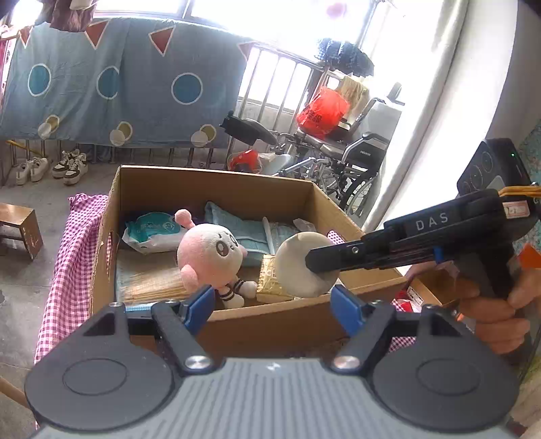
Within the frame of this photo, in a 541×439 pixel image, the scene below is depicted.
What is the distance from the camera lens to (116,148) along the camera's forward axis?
4.910 feet

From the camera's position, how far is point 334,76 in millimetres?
1682

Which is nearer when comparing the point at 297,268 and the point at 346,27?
the point at 297,268

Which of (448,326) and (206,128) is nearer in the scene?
(448,326)

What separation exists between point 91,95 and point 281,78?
4.475ft

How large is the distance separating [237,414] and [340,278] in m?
0.429

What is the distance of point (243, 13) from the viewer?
4.288 ft

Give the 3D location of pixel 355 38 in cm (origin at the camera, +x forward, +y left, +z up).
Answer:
(160.8, -70.7, 162.0)

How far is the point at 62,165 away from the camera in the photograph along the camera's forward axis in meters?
1.182

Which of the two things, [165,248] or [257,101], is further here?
[257,101]

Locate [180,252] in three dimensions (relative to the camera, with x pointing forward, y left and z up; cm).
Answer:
(30.3, 11.5, -3.0)

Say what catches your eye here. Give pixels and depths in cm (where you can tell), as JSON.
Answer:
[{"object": "wheelchair", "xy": [338, 159], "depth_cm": 126.0}, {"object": "pink checked cloth", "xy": [68, 263], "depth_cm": 25.4}, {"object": "wooden stool", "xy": [20, 226]}, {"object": "pink plush doll", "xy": [210, 253], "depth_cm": 30.0}, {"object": "box", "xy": [216, 182], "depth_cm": 42.7}]

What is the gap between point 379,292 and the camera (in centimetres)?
28.9

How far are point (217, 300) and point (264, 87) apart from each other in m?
1.749

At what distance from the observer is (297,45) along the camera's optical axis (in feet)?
5.121

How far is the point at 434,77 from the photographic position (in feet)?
2.565

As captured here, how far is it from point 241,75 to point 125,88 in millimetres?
788

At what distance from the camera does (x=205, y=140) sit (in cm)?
168.3
